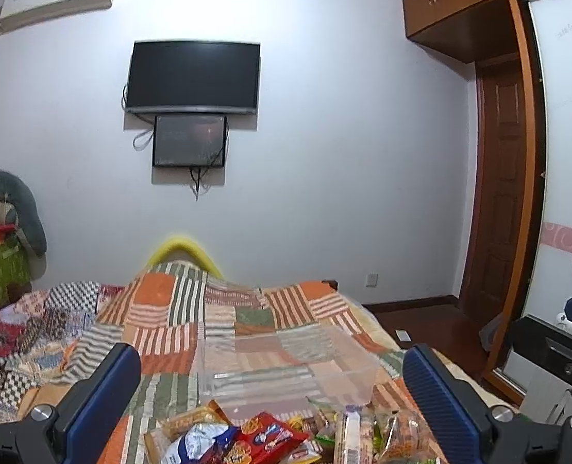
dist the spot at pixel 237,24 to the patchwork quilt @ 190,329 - 1.72 m
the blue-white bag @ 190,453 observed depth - 0.25 m
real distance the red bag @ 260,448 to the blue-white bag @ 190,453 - 0.08 m
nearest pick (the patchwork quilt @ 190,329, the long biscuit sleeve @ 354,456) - the long biscuit sleeve
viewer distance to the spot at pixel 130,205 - 1.62 m
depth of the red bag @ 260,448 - 0.29 m
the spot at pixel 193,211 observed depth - 1.73 m
